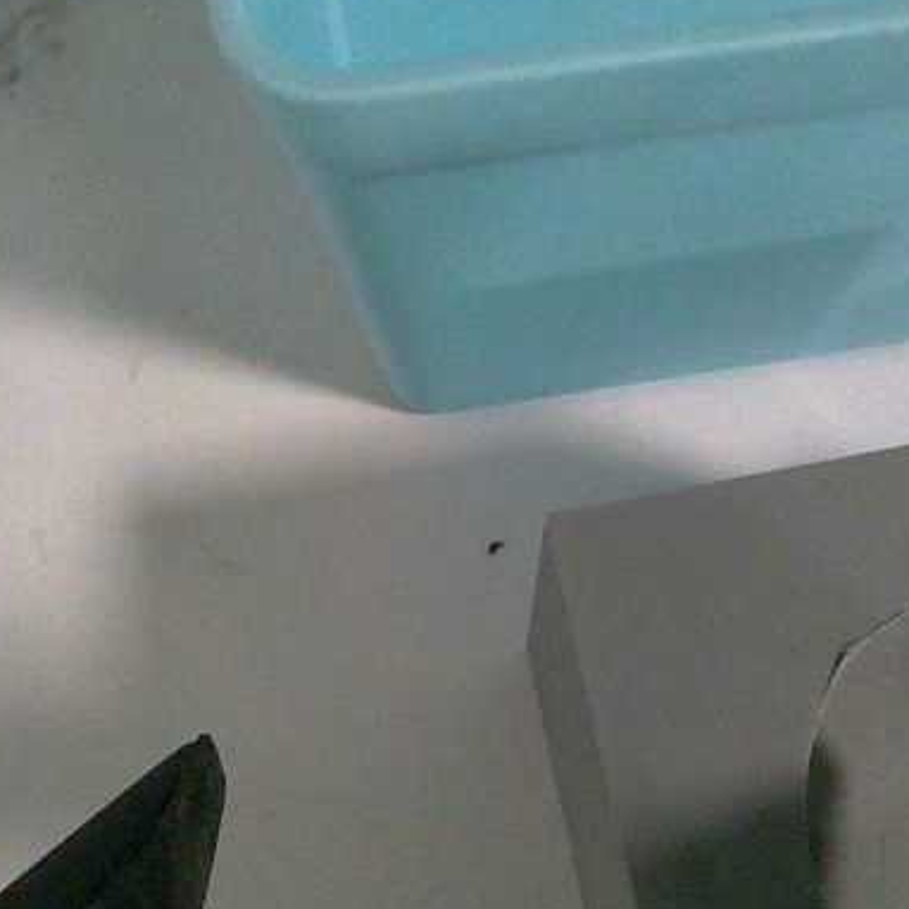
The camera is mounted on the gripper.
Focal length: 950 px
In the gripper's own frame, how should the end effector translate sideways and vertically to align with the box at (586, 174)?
right 0.1 centimeters, then up 5.1 centimeters
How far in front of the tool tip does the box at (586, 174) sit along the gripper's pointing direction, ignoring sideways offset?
4.6 centimeters
